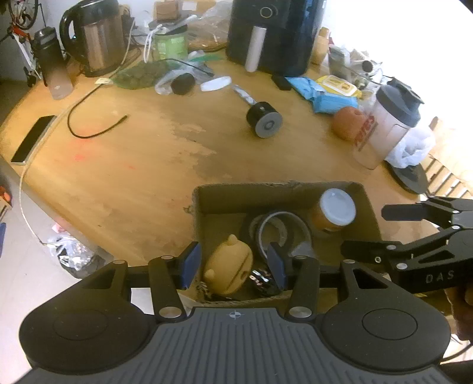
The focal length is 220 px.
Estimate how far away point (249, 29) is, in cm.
45.2
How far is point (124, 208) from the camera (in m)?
0.304
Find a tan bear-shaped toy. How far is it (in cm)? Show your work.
Location: (229, 266)
Edges: (211, 294), (244, 242)
Apparent size = √((244 - 211)² + (294 - 242)²) = 62 px
Physical size ≈ 6.8 cm
Depth = focal length · physical size / apparent size = 220 · 6.8 / 62 = 24.1 cm
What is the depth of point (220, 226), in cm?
30.0
